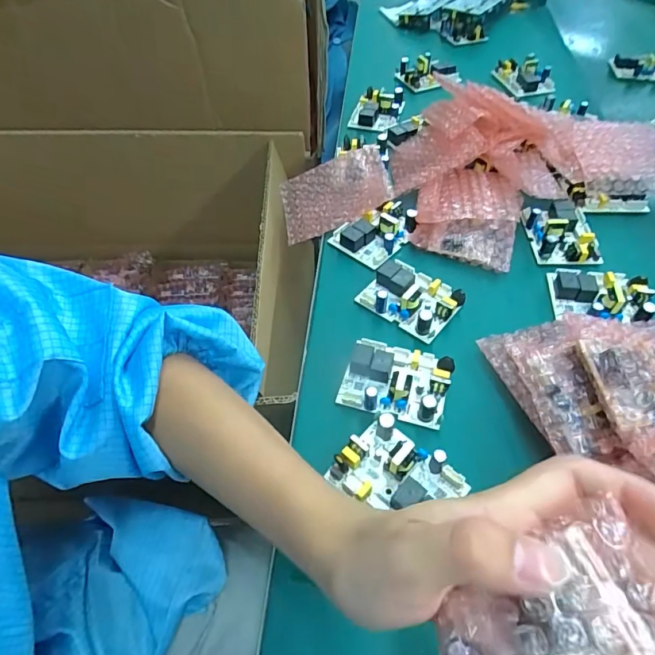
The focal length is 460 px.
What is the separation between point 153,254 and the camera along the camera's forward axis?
0.776 meters

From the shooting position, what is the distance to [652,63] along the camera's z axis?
2.283ft

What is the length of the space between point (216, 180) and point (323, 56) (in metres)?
0.225

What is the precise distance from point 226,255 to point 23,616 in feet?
1.873

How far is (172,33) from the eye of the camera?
1.849 ft

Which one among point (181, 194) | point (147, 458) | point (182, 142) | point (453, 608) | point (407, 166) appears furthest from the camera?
point (181, 194)

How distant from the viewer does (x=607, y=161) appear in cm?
48.5

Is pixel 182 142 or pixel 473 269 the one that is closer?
pixel 473 269

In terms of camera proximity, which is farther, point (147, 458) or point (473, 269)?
point (473, 269)

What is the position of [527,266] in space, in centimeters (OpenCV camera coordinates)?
(19.6, -5.9, 44.4)

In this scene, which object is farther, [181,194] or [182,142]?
[181,194]

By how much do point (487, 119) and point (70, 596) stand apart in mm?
586

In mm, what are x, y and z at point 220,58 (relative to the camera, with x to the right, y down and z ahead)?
(-138, -350, 602)

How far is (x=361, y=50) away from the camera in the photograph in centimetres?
96.7

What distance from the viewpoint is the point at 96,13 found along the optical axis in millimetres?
539

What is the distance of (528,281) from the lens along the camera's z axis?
43.4 centimetres

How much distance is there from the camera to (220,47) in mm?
588

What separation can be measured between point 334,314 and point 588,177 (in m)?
0.308

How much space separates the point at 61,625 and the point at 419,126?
0.622 metres

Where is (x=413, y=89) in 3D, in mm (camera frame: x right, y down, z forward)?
(127, -347, 667)

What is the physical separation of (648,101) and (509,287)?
0.552 m

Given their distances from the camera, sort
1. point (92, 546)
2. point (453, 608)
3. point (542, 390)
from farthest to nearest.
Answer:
point (92, 546) > point (542, 390) > point (453, 608)

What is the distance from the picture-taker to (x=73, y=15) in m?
0.538
